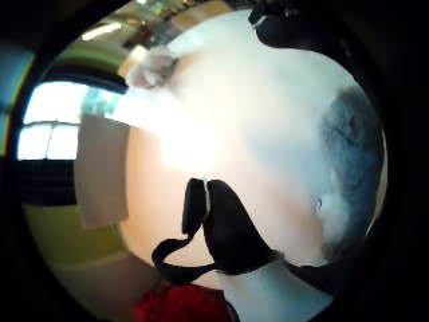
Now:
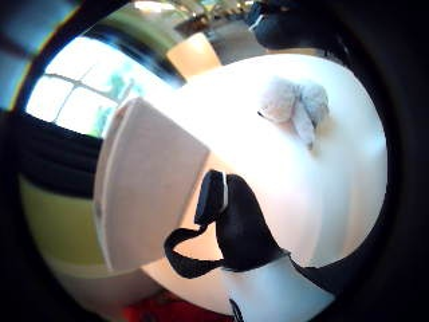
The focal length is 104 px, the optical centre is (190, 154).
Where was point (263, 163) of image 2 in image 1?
[158, 103]
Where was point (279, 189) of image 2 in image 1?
[170, 115]
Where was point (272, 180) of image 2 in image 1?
[164, 111]
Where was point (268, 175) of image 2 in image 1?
[161, 109]
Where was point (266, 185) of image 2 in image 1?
[160, 117]
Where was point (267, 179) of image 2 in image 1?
[161, 112]
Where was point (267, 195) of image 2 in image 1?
[162, 124]
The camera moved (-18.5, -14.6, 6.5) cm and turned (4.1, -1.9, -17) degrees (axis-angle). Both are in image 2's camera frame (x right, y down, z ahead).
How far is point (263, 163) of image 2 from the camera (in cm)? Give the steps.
Same point in image 1: (158, 103)
Lens distortion: too large to triangulate
Depth ≈ 18.7 cm
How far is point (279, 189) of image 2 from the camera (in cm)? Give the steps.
Same point in image 1: (170, 115)
Lens distortion: too large to triangulate
Depth ≈ 15.5 cm
